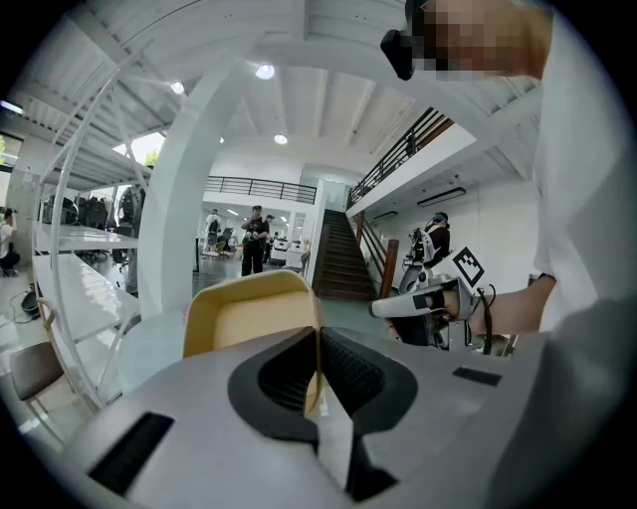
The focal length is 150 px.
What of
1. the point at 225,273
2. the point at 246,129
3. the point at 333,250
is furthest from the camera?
the point at 246,129

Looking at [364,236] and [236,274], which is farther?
[364,236]

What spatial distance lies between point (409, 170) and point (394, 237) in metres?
2.13

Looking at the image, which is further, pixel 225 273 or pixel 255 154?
pixel 255 154

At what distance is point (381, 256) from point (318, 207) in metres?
1.75

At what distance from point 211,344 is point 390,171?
4.42 meters

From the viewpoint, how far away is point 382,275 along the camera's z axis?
285.8cm

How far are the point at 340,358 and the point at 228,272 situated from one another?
366.5 centimetres

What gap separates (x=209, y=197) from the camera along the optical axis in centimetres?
549.5

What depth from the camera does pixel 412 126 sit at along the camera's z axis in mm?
2263

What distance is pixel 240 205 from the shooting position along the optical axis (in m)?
5.75

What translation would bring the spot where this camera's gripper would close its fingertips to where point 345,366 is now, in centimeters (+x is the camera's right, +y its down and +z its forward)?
(0.8, 1.3, -3.4)

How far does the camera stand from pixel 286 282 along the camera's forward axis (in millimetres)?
147

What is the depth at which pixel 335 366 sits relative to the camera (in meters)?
0.09

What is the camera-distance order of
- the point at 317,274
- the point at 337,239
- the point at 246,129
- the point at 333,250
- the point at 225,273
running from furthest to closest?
the point at 246,129, the point at 337,239, the point at 333,250, the point at 225,273, the point at 317,274

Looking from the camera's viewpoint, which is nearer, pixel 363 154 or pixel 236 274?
pixel 236 274

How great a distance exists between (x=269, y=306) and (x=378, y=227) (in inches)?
214.04

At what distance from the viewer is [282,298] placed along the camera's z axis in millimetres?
154

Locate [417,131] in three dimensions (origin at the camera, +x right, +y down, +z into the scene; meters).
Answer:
(1.990, -2.462, 2.200)

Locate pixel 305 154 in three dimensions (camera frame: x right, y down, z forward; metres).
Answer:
(-0.560, -4.240, 5.725)

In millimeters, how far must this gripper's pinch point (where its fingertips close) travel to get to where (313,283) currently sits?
2535

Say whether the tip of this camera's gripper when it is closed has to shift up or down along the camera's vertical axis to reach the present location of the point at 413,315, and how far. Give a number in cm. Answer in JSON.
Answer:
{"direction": "down", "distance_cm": 3.1}

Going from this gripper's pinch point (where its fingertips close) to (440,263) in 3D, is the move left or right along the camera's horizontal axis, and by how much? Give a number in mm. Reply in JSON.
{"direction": "right", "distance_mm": 200}

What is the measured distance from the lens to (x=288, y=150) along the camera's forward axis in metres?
5.62

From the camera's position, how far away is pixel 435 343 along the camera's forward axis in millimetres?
191

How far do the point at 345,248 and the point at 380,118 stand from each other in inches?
185.67

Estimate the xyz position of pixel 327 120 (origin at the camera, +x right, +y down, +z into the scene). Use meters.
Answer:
(0.361, -4.977, 4.533)
